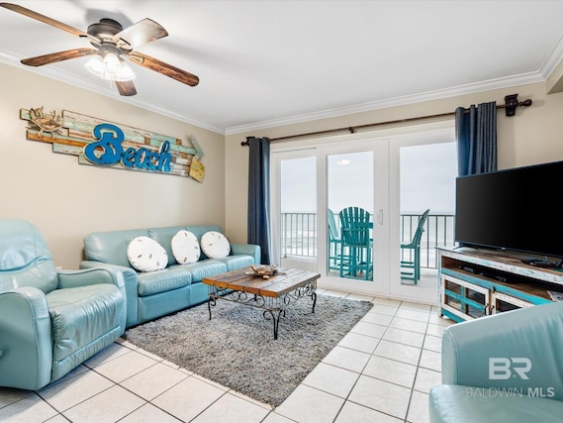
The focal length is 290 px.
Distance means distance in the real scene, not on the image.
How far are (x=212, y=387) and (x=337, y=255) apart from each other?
8.66 ft

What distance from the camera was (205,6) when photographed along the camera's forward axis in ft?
6.11

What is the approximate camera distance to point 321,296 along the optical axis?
3618mm

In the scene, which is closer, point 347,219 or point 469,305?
point 469,305

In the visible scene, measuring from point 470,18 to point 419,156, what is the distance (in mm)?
1639

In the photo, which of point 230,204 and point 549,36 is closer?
point 549,36

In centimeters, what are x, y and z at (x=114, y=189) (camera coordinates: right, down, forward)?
(-193, -25, 323)

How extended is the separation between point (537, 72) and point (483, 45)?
3.02 ft

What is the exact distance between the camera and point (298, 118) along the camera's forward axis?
417cm

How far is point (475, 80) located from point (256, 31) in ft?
7.69

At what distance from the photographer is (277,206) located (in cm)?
445

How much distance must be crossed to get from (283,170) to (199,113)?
1.47 meters

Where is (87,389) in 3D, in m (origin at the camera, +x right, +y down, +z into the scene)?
(-1.20, 1.10, 1.73)

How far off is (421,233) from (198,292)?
2.70m

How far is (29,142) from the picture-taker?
255 cm

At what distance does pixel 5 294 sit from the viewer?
160 cm

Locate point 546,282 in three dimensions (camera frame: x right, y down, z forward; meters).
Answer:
(2.04, 0.55, 2.29)

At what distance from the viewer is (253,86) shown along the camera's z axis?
3132 mm

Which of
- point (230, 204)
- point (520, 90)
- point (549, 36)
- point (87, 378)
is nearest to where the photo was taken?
point (87, 378)

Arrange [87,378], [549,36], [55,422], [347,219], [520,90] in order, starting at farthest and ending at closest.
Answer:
[347,219]
[520,90]
[549,36]
[87,378]
[55,422]

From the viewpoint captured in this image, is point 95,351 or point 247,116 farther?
point 247,116

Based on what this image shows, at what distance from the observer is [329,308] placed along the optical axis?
10.4 feet

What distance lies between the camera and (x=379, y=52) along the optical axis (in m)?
2.49
